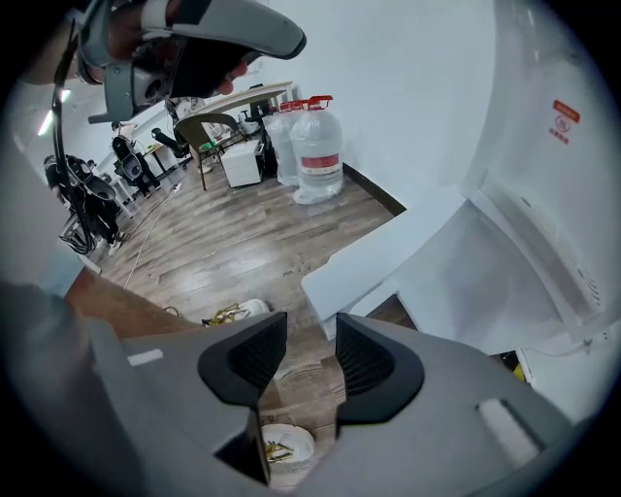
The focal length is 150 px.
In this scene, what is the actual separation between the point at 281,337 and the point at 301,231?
0.59m

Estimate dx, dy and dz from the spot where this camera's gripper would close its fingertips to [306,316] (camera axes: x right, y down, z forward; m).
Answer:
(-0.011, 0.181, 0.329)

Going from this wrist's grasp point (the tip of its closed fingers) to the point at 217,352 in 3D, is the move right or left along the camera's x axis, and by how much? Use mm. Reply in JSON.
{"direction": "left", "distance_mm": 37}

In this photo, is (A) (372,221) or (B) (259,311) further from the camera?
(A) (372,221)

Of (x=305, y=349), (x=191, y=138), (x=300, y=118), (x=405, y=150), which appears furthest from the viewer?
(x=191, y=138)

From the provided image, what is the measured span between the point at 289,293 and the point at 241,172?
933mm

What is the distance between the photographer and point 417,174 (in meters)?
0.46

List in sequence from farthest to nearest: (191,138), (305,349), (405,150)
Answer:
(191,138)
(405,150)
(305,349)

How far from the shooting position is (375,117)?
0.52 m

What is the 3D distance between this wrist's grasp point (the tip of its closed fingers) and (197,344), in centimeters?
7.3

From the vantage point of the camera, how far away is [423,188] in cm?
45.8

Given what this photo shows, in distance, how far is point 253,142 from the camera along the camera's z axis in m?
1.03

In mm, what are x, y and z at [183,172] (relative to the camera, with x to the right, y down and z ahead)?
(-2256, -1247, 1945)

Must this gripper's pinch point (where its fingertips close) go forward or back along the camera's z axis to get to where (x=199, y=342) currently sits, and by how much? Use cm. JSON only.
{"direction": "back", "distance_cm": 5.0}

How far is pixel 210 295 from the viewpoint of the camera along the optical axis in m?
0.51

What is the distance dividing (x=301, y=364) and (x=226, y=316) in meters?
0.26

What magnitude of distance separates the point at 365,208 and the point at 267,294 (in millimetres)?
615

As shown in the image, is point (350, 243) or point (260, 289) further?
point (350, 243)

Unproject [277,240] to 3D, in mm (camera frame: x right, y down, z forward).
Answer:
(-159, -13, 657)

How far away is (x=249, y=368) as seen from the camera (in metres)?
0.07

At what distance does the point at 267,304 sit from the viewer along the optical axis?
0.47 meters

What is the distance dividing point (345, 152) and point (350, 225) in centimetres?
55.8

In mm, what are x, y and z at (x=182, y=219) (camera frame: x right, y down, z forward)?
(-1004, -180, 918)

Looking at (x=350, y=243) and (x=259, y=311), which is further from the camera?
(x=350, y=243)

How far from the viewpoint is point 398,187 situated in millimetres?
584

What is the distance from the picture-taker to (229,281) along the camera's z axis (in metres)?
0.54

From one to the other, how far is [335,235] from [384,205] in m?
0.33
